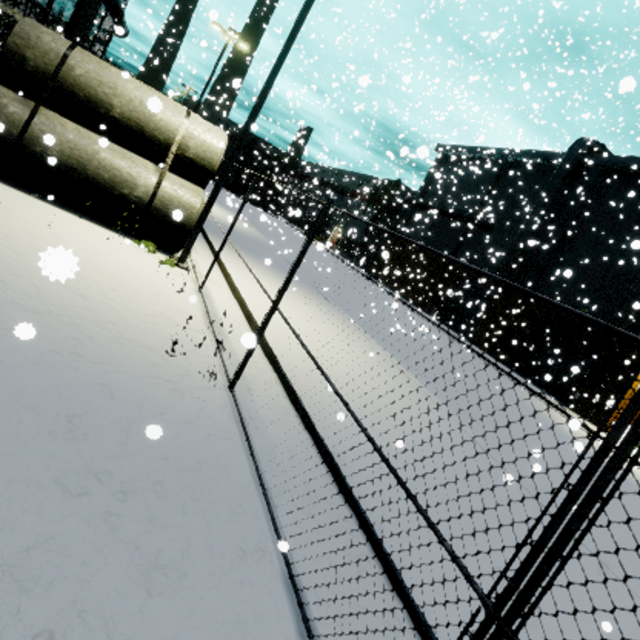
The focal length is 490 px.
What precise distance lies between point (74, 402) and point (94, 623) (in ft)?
8.09

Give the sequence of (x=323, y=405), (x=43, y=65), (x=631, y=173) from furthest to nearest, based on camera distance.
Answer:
(x=631, y=173) → (x=43, y=65) → (x=323, y=405)

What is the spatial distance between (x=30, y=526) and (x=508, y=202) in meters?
42.6

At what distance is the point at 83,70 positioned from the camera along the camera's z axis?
12083 millimetres

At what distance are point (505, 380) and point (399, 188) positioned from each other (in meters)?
33.6

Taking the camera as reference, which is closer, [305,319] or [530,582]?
[530,582]

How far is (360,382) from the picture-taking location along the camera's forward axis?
10749mm

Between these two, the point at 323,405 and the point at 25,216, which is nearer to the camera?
the point at 323,405

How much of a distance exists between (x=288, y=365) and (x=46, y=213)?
6.73 meters

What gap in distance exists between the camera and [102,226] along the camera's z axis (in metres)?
12.5

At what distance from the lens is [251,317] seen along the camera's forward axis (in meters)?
11.4

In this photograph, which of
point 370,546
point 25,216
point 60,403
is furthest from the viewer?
point 25,216

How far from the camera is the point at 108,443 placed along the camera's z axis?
184 inches

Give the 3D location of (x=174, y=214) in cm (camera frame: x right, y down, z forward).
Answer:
(-176, -129, 591)

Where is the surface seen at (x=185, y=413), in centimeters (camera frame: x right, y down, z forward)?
(-162, 110, 595)

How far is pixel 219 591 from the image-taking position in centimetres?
375

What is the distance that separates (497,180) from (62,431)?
4403 cm

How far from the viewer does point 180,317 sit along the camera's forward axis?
29.9 feet

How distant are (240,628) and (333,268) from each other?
123ft

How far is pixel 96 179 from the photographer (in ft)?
39.4

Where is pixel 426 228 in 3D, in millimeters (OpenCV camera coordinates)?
(10719, -9317, 49208)

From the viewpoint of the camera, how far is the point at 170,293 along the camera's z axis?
10.2 m

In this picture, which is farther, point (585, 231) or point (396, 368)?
point (585, 231)
